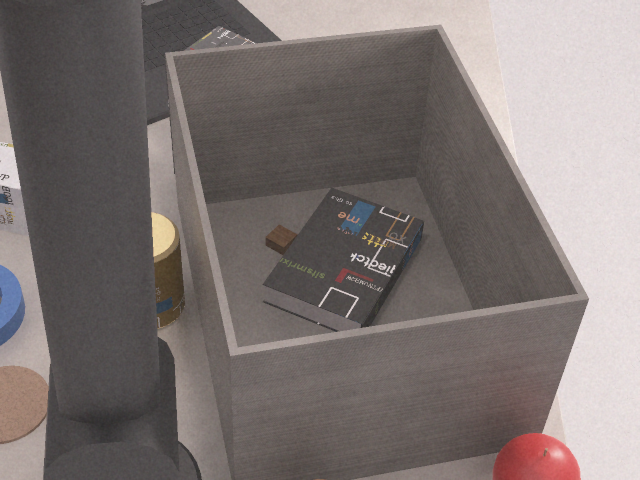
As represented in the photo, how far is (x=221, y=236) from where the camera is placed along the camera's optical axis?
1182mm

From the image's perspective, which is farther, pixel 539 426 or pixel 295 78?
pixel 295 78

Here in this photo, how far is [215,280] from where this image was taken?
0.84 m

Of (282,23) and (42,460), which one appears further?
(282,23)

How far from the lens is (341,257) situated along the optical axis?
112.6 centimetres

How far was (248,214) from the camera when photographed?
120.8 centimetres

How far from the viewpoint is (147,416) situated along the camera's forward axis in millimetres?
790

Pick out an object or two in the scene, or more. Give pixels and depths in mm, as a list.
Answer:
- block (280, 239): 1163 mm

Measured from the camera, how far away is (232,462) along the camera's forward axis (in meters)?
0.92

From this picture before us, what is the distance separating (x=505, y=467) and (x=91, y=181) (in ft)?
1.64

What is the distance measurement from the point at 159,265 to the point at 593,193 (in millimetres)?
1638

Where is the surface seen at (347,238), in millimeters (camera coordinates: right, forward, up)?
(31, 1146, 2)

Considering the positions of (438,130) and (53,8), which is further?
(438,130)

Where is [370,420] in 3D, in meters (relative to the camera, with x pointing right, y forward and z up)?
(0.045, 0.904, -0.159)

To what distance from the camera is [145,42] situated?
55.91 inches

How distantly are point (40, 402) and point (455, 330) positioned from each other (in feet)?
1.42

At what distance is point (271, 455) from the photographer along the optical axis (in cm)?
90.8

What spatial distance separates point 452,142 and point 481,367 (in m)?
0.31
